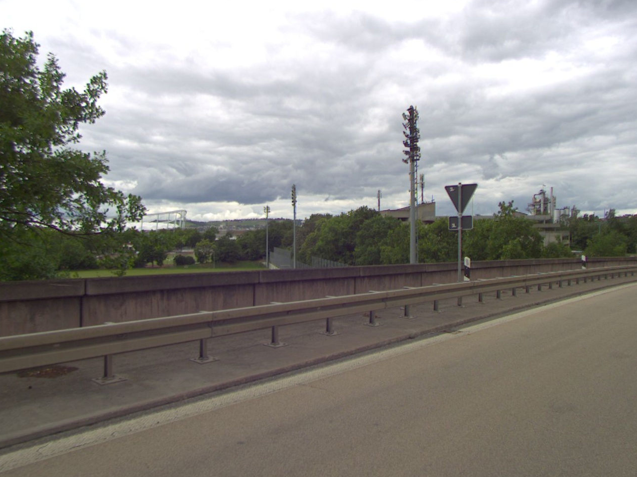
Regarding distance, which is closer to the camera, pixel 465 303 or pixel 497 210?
pixel 465 303

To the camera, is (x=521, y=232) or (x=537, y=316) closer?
(x=537, y=316)

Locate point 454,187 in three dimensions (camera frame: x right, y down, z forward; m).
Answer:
(3.38, -1.24, 12.74)

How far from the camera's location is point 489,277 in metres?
14.1

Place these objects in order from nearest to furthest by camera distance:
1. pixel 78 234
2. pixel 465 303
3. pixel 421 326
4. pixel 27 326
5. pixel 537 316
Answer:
pixel 27 326
pixel 78 234
pixel 421 326
pixel 537 316
pixel 465 303

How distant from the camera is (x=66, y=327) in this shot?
5825 mm

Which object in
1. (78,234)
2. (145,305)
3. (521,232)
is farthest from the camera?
(521,232)

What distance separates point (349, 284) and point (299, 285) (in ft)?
5.24

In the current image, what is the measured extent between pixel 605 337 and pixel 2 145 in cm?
962

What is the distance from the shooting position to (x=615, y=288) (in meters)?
20.4

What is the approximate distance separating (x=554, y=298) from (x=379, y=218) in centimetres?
5588

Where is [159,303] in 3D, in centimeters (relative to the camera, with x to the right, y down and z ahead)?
(-227, 89, 684)

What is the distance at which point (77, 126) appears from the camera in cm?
858

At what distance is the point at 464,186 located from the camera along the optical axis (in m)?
12.6

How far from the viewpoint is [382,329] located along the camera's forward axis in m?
8.81

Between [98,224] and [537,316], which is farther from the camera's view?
[537,316]

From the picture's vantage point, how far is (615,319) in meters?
11.3

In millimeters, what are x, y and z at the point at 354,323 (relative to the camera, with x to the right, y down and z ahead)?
(662, 1528, 9260)

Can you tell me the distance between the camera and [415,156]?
148 ft

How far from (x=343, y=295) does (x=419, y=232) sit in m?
44.9

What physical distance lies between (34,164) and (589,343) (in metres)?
8.67

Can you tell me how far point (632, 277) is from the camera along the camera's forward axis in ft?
87.3

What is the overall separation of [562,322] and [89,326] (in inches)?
364
